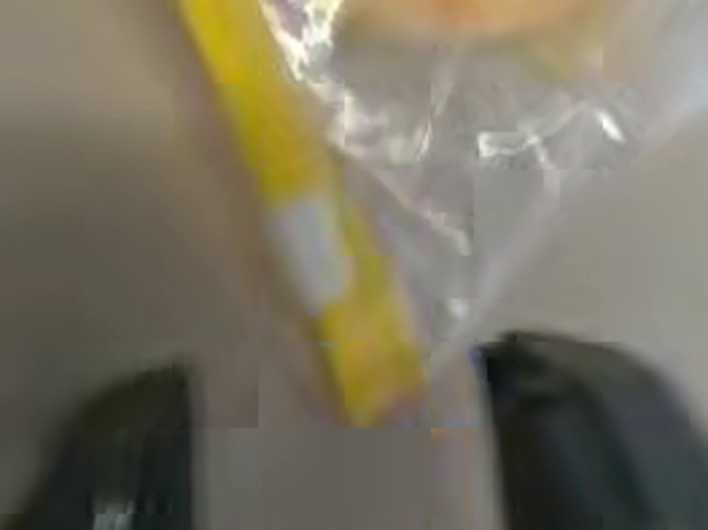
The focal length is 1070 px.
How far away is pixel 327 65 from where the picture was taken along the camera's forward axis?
105 mm

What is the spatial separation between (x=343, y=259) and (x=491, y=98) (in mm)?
29

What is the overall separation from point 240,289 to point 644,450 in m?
0.046

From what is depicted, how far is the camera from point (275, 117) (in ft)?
0.322

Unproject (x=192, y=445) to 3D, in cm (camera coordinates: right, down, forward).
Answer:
(-1.3, 1.4, 8.1)

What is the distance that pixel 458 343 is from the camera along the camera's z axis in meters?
0.118

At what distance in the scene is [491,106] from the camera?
12.0cm

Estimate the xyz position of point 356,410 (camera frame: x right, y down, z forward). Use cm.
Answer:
(0.0, 1.4, 10.4)

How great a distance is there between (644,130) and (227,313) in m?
0.065

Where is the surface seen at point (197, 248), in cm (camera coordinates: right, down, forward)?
(-1.5, -0.2, 10.4)

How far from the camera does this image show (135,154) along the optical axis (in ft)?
0.336

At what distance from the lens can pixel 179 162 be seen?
0.343 ft

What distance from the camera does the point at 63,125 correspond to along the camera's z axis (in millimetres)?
97

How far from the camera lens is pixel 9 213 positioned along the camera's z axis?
0.091 m

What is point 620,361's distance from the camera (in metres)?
0.088

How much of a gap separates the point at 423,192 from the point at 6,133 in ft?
0.141

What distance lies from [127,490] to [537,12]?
0.268 feet
